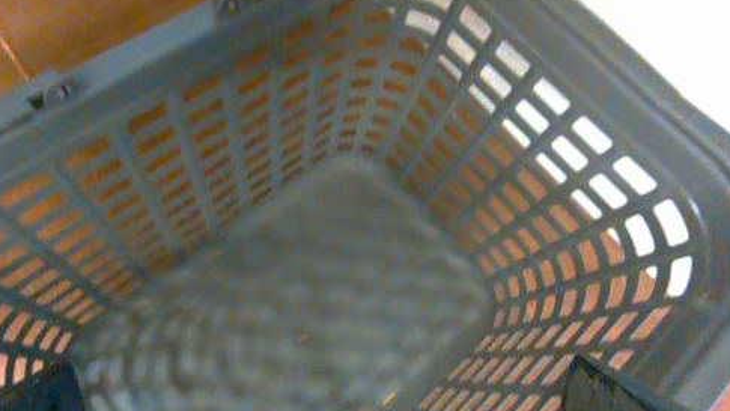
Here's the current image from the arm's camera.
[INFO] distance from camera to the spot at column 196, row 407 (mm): 399
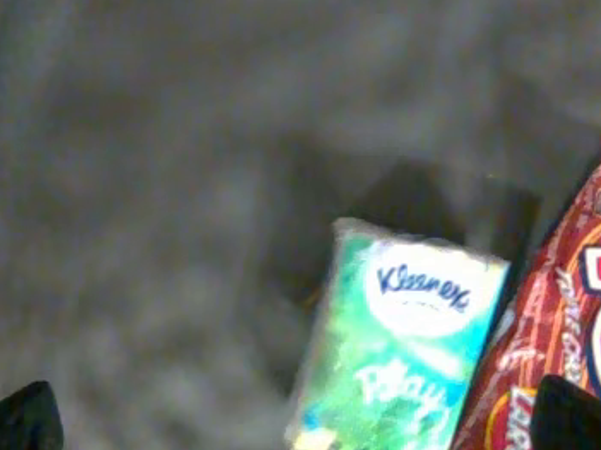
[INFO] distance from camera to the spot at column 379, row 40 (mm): 184
